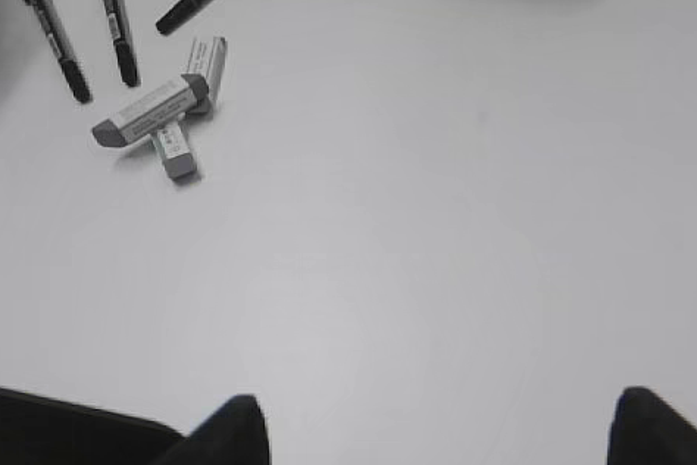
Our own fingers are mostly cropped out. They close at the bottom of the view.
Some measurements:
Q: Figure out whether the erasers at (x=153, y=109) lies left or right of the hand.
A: left
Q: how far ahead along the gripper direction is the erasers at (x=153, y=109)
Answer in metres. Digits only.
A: 0.301
